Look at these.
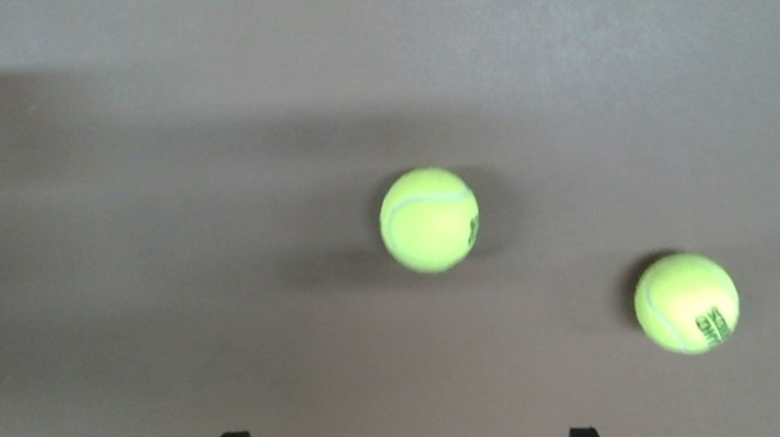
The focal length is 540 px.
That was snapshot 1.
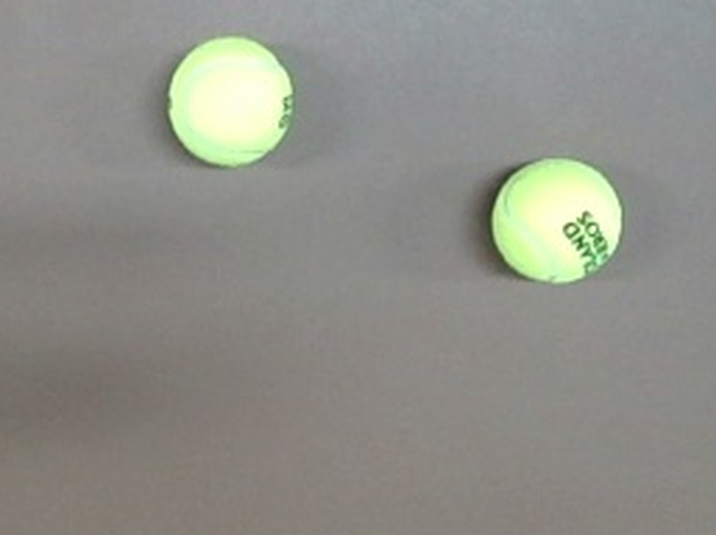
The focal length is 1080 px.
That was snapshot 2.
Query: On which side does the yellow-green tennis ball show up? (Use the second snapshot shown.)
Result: left
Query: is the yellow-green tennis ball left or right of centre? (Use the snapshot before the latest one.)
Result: right
